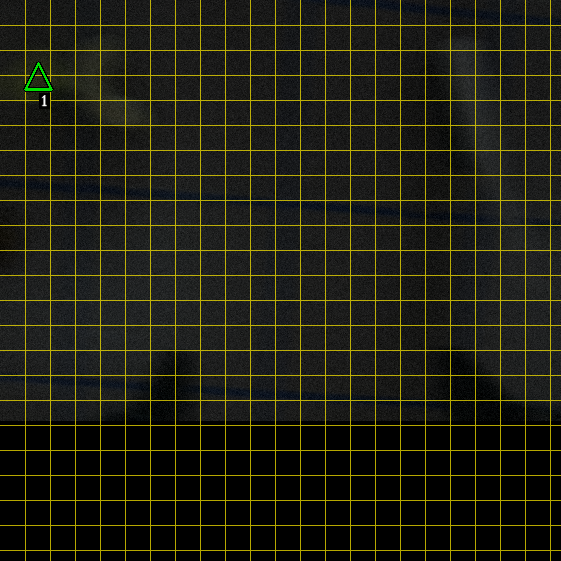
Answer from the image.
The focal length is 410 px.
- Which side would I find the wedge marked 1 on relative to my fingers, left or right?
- Left
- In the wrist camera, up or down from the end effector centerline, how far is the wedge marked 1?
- Up 17.7 centimeters
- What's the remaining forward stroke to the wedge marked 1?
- 29.6 centimeters
